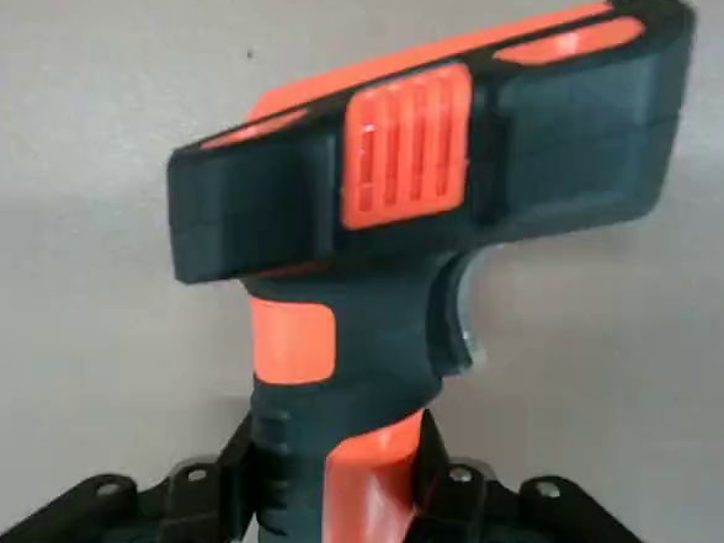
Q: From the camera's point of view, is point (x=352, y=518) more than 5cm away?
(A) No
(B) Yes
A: (B) Yes
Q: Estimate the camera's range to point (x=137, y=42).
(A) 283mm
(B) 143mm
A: (B) 143mm
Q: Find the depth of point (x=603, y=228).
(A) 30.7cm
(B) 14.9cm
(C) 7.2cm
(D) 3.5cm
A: (B) 14.9cm
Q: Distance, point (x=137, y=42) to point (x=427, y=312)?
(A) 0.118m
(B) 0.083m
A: (A) 0.118m
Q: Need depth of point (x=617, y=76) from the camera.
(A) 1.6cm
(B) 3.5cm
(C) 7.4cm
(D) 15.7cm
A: (C) 7.4cm
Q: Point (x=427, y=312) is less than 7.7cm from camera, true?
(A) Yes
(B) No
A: (B) No
